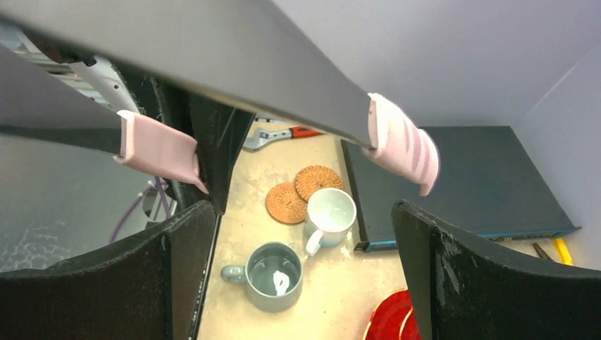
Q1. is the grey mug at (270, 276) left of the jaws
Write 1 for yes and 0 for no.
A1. 1

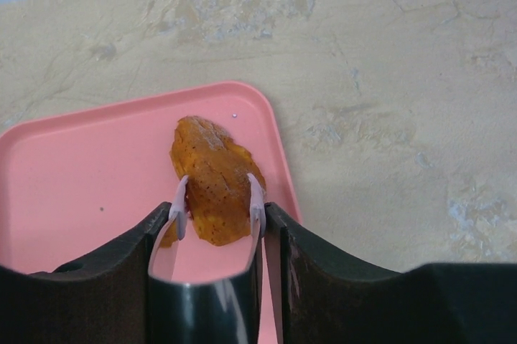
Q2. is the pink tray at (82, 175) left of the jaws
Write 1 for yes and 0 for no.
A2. 1

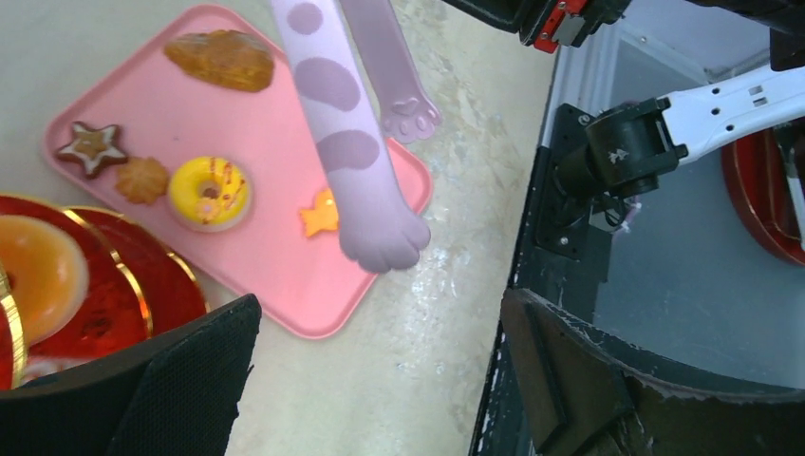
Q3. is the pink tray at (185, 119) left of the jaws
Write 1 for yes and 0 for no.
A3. 1

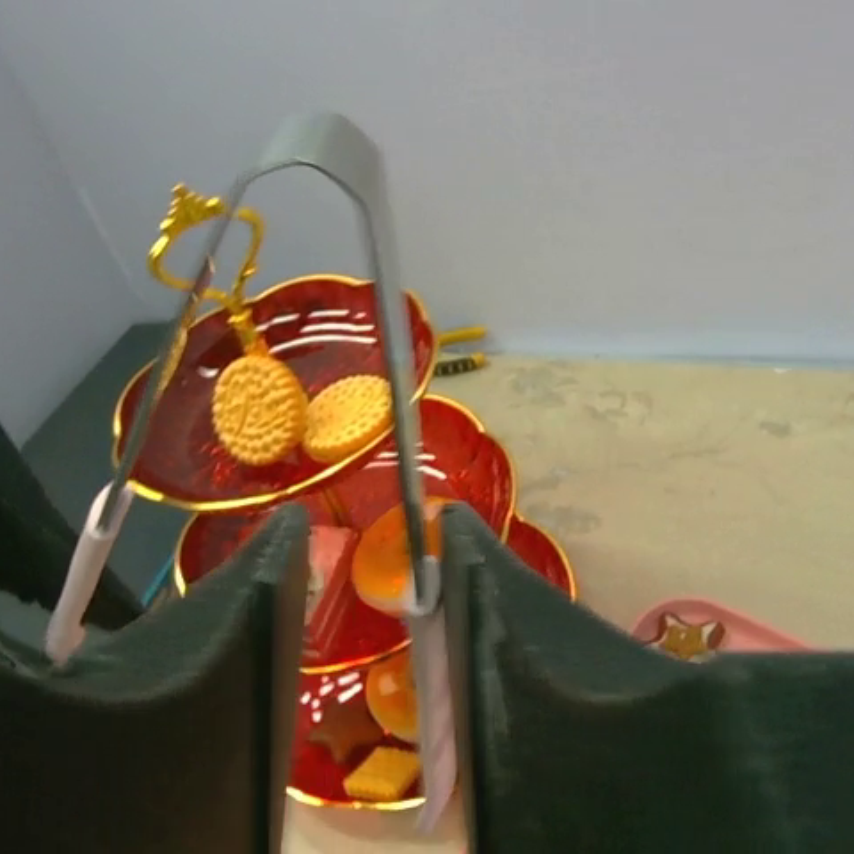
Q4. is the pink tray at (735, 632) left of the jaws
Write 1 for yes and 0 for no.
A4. 0

